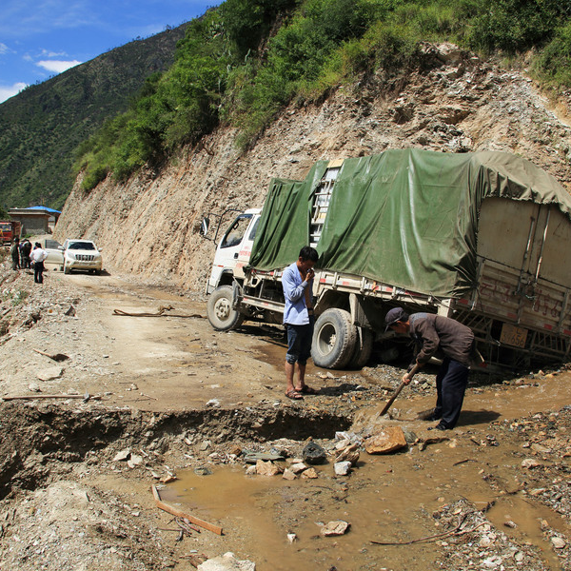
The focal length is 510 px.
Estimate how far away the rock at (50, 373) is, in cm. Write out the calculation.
Opposite edges: (36, 376), (63, 369)
Physical size ≈ 30.7 cm
Apparent size = √((63 − 36)² + (376 − 369)²) = 28 px
Distance = focal length × physical size ÷ apparent size = 510 × 30.7 ÷ 28 = 559.2 cm
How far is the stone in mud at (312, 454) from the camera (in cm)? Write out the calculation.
Opposite edges: (301, 455), (326, 455)
Physical size ≈ 22.3 cm
Apparent size = 326 − 301 = 25 px
Distance = focal length × physical size ÷ apparent size = 510 × 22.3 ÷ 25 = 454.9 cm
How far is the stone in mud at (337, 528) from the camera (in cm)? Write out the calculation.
Opposite edges: (321, 529), (349, 526)
Physical size ≈ 19.1 cm
Apparent size = √((349 − 321)² + (529 − 526)²) = 28 px
Distance = focal length × physical size ÷ apparent size = 510 × 19.1 ÷ 28 = 347.9 cm
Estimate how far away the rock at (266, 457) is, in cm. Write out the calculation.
Opposite edges: (244, 458), (283, 456)
Physical size ≈ 35.9 cm
Apparent size = √((283 − 244)² + (458 − 456)²) = 39 px
Distance = focal length × physical size ÷ apparent size = 510 × 35.9 ÷ 39 = 469.5 cm
